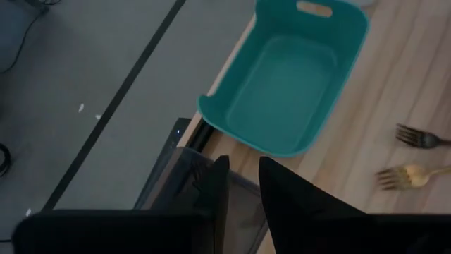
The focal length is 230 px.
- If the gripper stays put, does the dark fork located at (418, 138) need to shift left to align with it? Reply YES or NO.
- YES
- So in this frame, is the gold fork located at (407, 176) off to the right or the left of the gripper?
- Right
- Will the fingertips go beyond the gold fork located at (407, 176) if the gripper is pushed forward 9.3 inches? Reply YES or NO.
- YES
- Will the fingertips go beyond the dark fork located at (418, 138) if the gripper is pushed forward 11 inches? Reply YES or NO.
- YES
